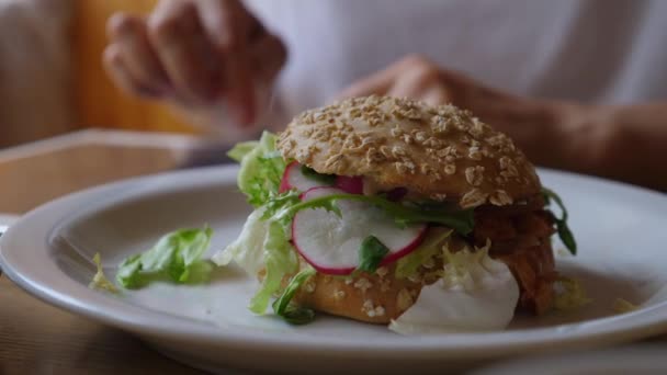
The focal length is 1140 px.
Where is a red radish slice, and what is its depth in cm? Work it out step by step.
Pixel: (348, 234)
Endpoints: (292, 231), (422, 237)
Span in the image = √((422 - 292)² + (237 - 231)²) = 130 px
True span ≈ 4.9 cm
Distance = focal length · true span / span in the image = 1140 · 4.9 / 130 = 43.0 cm
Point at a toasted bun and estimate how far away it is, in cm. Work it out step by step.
Pixel: (411, 149)
Endpoints: (289, 125), (537, 175)
Span in the image = √((537 - 289)² + (175 - 125)²) = 253 px
True span ≈ 9.6 cm
Distance = focal length · true span / span in the image = 1140 · 9.6 / 253 = 43.3 cm
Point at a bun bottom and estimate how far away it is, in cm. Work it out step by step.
Pixel: (406, 292)
Endpoints: (296, 300), (555, 274)
Span in the image = √((555 - 296)² + (300 - 274)²) = 260 px
True span ≈ 9.7 cm
Distance = focal length · true span / span in the image = 1140 · 9.7 / 260 = 42.5 cm
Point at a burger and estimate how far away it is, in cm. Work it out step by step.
Pixel: (395, 220)
Endpoints: (250, 201), (573, 243)
Span in the image = √((573 - 250)² + (243 - 201)²) = 326 px
True span ≈ 12.2 cm
Distance = focal length · true span / span in the image = 1140 · 12.2 / 326 = 42.7 cm
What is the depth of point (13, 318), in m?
0.397
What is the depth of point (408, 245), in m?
0.417
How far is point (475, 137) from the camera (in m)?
0.446
